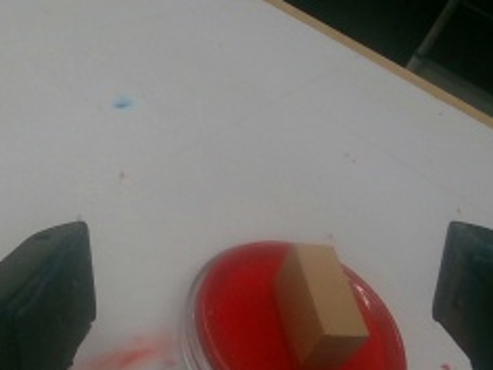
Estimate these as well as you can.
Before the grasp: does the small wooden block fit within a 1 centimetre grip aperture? No.
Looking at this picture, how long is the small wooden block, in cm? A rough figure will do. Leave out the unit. 4
